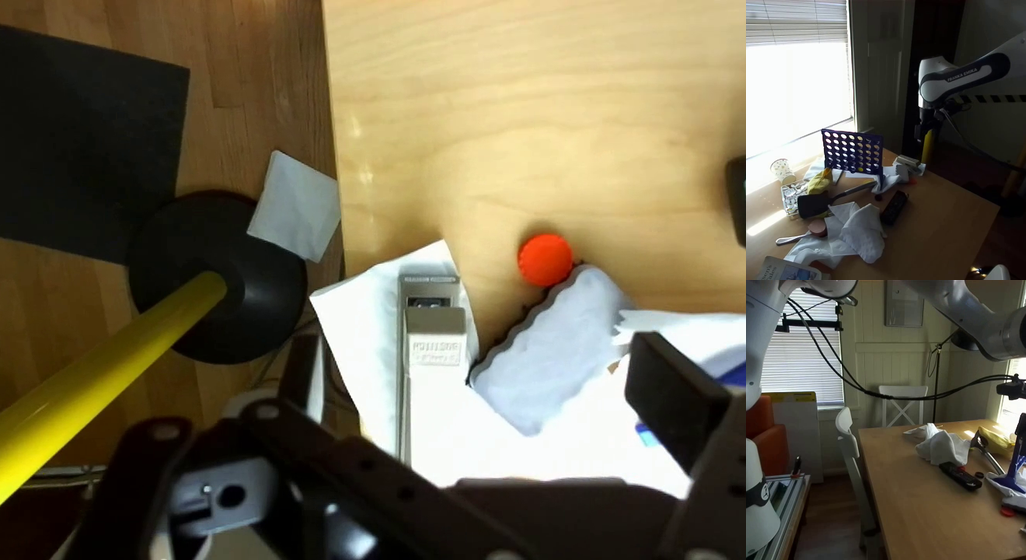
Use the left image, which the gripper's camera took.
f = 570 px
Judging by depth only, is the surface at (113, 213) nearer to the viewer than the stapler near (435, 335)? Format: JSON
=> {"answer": false}
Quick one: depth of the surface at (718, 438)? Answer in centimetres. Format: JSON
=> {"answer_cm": 9.8}
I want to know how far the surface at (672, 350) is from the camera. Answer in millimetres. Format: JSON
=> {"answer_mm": 141}
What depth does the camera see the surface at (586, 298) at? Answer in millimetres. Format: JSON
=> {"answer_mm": 330}
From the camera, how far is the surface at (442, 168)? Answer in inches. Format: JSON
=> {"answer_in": 13.2}
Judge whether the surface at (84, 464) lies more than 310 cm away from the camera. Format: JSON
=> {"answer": false}
